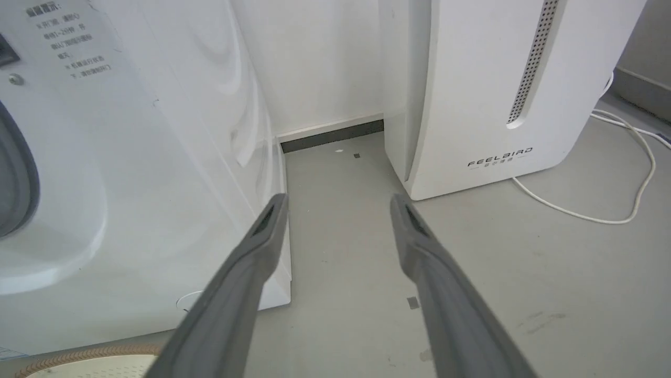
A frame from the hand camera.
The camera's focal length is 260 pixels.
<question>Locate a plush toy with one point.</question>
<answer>I don't see a plush toy.</answer>
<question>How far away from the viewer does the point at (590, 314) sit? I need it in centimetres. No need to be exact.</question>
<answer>39 cm</answer>
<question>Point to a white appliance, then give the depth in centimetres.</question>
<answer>(472, 95), 42 cm</answer>
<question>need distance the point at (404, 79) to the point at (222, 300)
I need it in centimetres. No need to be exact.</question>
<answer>46 cm</answer>
